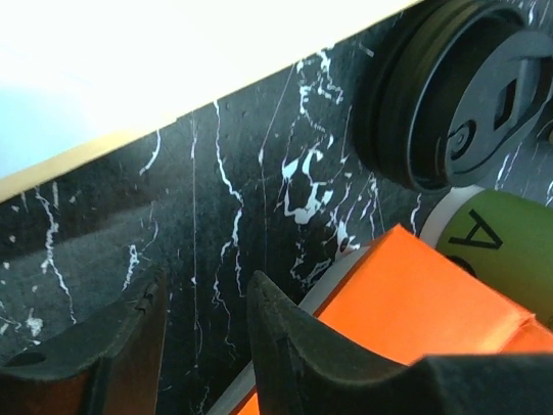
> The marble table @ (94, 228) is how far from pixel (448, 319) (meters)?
0.144
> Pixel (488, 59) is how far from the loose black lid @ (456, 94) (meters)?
0.017
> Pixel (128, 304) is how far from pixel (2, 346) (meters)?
0.090
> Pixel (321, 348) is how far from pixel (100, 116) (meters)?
0.094
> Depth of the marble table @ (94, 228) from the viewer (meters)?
0.154
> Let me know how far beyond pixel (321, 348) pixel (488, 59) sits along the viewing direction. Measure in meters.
0.105
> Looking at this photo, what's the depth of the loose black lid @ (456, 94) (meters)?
0.188
